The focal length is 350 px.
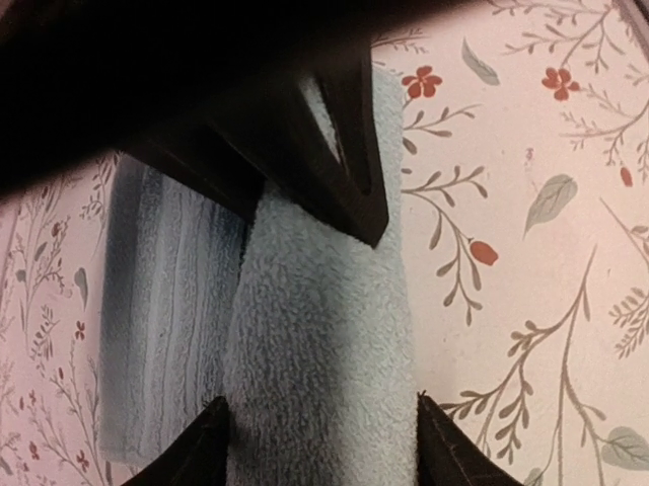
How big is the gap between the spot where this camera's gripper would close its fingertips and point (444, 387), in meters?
0.042

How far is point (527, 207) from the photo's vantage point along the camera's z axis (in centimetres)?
10.9

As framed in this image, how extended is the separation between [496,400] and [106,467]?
19.7 centimetres

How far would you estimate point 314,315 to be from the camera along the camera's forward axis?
7.5cm

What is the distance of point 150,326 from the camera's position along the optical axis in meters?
0.137

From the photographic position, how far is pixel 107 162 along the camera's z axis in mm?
196

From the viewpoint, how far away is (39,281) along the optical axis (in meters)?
0.197

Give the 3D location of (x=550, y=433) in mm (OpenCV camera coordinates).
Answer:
(77, 66, 86)

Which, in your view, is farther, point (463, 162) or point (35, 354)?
point (35, 354)

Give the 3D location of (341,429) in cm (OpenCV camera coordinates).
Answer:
(0.4, 4.3, 6.9)

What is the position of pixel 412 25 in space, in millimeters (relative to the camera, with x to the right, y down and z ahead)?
(45, -106, 146)

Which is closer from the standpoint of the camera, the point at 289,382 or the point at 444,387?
the point at 289,382

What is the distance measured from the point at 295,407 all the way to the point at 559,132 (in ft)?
0.440

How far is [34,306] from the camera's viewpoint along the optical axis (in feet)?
0.632

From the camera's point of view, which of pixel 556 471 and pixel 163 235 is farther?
pixel 163 235

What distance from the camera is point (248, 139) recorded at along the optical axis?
62 mm

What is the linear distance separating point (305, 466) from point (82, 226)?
8.04 inches

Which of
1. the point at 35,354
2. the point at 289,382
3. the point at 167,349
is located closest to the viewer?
the point at 289,382

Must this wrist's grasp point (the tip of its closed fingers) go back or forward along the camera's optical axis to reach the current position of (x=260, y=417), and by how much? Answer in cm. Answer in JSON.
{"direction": "back", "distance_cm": 1.8}

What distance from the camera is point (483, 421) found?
9.5 centimetres

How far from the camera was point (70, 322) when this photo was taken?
0.172m

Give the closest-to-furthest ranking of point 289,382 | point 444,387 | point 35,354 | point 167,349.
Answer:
point 289,382, point 444,387, point 167,349, point 35,354

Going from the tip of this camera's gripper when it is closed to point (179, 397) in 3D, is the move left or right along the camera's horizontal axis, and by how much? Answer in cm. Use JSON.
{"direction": "left", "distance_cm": 6.0}

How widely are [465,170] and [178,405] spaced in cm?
15.0

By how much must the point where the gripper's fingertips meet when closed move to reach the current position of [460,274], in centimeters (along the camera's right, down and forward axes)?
(4.7, -3.9, 1.8)

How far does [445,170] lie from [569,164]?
0.050m

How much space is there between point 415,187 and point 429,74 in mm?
56
